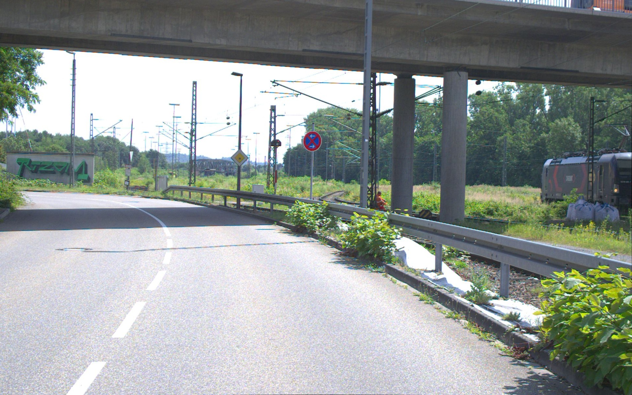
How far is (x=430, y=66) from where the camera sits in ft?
171

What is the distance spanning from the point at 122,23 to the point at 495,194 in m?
33.8

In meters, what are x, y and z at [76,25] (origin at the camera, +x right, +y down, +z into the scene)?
(-7.76, -5.46, 36.84)

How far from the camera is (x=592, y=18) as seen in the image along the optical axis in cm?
4368

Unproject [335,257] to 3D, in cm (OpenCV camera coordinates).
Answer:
(40, 117, 2066)

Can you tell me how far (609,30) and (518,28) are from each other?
12.2 ft

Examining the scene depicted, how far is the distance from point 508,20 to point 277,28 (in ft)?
28.3

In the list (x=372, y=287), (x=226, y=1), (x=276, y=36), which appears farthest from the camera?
(x=276, y=36)

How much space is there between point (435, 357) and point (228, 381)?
1935 millimetres

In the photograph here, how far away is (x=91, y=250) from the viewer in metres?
22.6

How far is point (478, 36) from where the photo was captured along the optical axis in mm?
44886

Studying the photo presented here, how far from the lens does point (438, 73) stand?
178 feet

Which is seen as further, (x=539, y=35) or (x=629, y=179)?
(x=629, y=179)

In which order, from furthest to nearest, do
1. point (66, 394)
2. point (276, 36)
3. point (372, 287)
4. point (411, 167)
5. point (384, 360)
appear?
point (411, 167), point (276, 36), point (372, 287), point (384, 360), point (66, 394)

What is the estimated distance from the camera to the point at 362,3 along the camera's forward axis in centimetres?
3888

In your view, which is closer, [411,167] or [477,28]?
[477,28]

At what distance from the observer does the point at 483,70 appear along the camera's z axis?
2099 inches

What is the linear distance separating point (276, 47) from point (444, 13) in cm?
623

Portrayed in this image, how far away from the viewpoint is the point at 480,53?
45127 millimetres

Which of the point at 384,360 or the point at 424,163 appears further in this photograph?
the point at 424,163

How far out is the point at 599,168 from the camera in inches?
2485

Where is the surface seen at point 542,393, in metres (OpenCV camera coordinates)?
(1.59, 1.38, 7.84)

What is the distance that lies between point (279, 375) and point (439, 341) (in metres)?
2.28
